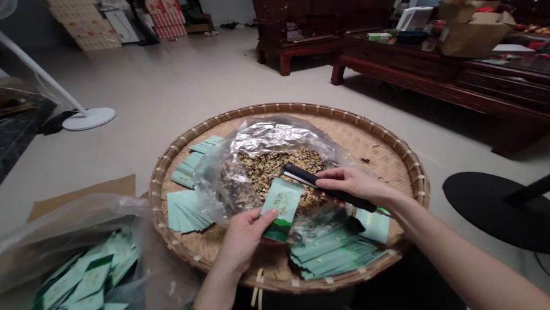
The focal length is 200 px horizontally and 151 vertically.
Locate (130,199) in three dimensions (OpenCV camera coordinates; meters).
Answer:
(-0.375, 0.147, 0.559)

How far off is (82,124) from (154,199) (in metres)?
1.695

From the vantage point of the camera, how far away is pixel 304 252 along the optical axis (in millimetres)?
406

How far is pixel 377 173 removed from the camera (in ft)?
1.926

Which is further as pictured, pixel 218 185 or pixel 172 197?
pixel 172 197

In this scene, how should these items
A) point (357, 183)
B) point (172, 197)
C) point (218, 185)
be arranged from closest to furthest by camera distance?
point (357, 183), point (218, 185), point (172, 197)

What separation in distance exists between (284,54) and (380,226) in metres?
1.919

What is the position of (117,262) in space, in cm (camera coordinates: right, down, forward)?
(-42.1, 36.6, 61.8)

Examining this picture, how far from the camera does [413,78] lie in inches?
48.34

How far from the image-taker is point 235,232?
34.3 centimetres

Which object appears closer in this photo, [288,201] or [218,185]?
[288,201]

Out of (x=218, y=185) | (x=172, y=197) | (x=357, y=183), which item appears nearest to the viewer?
(x=357, y=183)

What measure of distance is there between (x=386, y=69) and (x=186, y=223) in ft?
5.250

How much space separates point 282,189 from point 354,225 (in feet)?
0.575

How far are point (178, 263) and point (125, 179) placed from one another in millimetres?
440

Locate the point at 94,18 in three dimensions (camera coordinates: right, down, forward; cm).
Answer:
(-315.4, -309.7, 285.8)

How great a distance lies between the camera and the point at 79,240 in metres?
0.679

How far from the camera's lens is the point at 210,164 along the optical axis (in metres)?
0.448

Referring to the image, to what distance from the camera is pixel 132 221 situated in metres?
0.615

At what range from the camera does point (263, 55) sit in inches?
86.68

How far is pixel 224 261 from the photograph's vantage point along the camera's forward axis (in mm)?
325

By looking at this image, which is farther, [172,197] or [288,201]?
[172,197]

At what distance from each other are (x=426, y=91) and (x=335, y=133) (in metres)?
1.018
